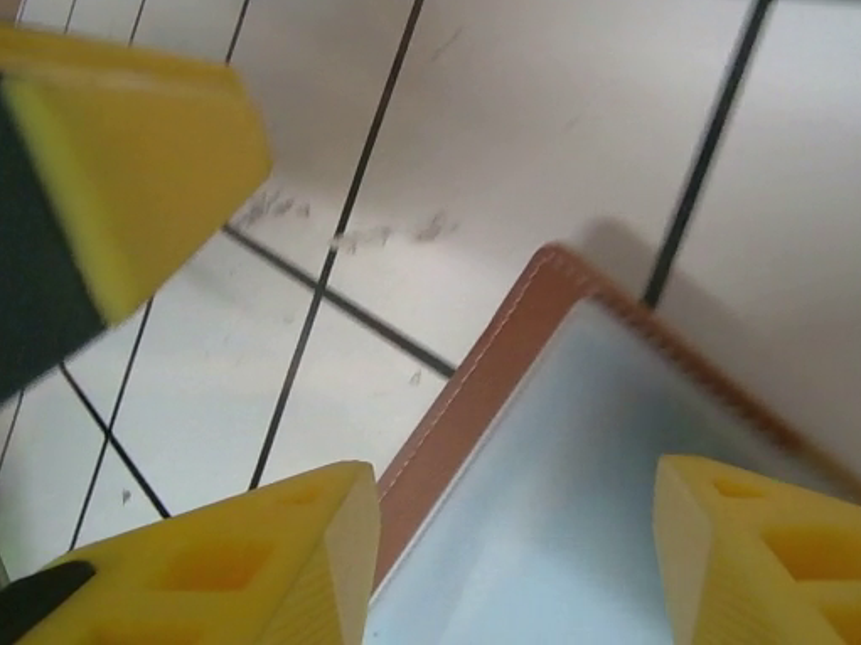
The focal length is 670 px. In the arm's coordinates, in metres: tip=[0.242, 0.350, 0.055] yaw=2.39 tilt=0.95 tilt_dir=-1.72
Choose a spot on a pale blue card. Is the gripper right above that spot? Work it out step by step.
Pale blue card: pixel (593, 511)
Spot straight below the gripper: (625, 479)
Offset right in the image ≈ -0.006 m
Offset up in the image ≈ -0.005 m
Image right, in the arm's axes = (cos(yaw), sin(yaw)) = (cos(2.39), sin(2.39)) = (-0.731, 0.683)
Image up, in the arm's axes = (-sin(yaw), cos(yaw)) = (-0.683, -0.731)
Move = offset right × image right + offset up × image up = -0.006 × (-0.731, 0.683) + (-0.005) × (-0.683, -0.731) = (0.008, 0.000) m
Goal = tip + move = (0.242, 0.350) + (0.008, 0.000) = (0.250, 0.350) m
Distance to move = √(0.008² + 0.000²) = 0.008 m
Lined up (within 0.02 m)? 0.008 < 0.02, so yes
